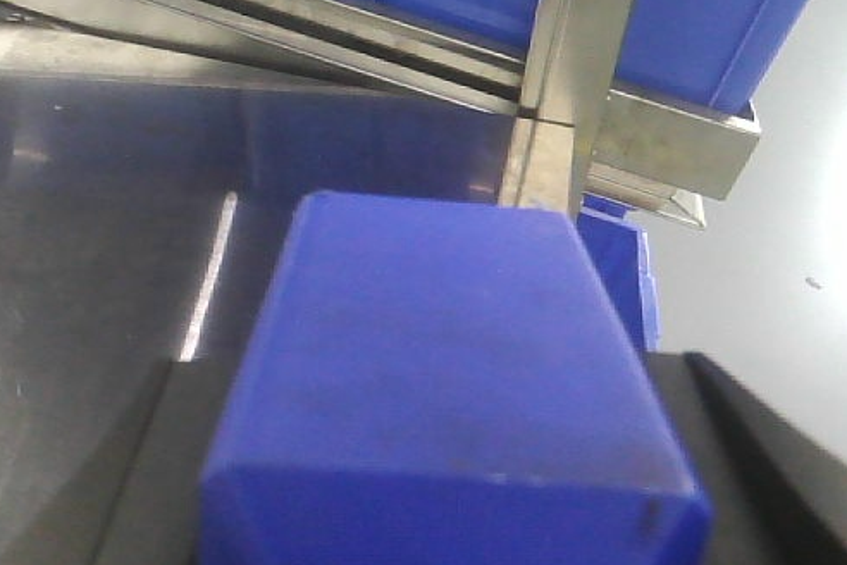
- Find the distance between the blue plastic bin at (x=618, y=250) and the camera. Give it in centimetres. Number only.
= 132.4
